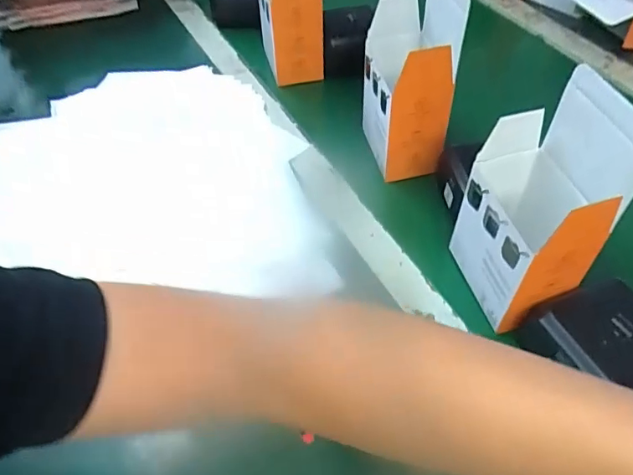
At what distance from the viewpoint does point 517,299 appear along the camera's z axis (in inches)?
15.47

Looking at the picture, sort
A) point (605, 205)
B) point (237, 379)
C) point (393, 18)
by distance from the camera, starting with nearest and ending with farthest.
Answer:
1. point (237, 379)
2. point (605, 205)
3. point (393, 18)

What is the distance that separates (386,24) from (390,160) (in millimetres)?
135

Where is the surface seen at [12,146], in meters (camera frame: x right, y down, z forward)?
(-0.363, -0.108, 0.624)

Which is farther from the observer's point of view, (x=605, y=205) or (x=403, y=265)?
(x=403, y=265)

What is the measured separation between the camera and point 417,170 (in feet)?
1.793

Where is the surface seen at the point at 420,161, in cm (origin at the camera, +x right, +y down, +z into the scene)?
(11.1, -8.0, 53.5)

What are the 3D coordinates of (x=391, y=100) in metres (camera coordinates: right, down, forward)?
(0.071, -0.128, 0.480)

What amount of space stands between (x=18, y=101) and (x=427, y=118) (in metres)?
0.515

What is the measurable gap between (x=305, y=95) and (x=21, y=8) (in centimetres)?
43.6

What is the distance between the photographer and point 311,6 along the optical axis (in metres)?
0.575

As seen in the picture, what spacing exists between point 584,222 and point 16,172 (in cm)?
62.7

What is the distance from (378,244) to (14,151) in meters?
0.457

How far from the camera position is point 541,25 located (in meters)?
0.774

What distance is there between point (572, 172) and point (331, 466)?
11.14 inches

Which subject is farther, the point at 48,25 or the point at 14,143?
the point at 48,25

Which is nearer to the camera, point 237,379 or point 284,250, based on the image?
point 237,379

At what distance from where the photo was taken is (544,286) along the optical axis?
1.258ft

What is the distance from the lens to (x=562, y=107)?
37.4cm

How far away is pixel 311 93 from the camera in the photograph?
0.704 meters

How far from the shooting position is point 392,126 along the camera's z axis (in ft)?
1.652

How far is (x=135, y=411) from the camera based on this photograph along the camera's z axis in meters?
0.240

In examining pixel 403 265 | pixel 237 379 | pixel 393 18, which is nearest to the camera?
pixel 237 379
